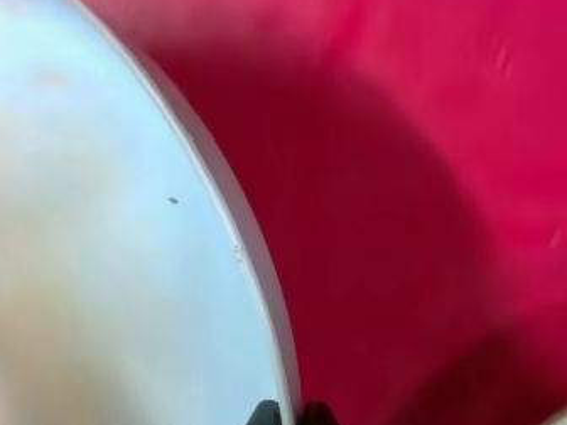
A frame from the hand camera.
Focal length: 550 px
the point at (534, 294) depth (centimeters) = 12
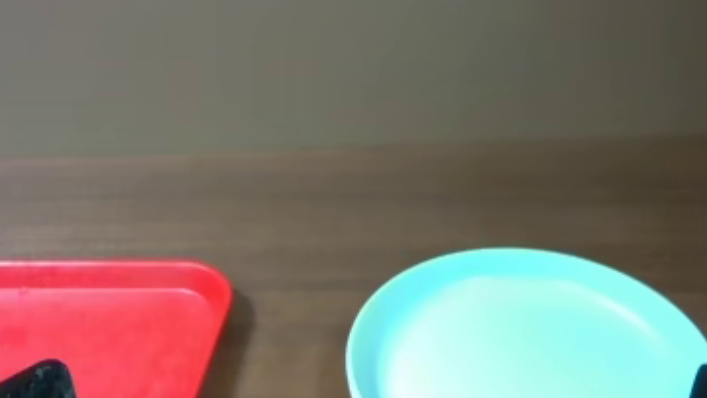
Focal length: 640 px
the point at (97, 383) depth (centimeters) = 36
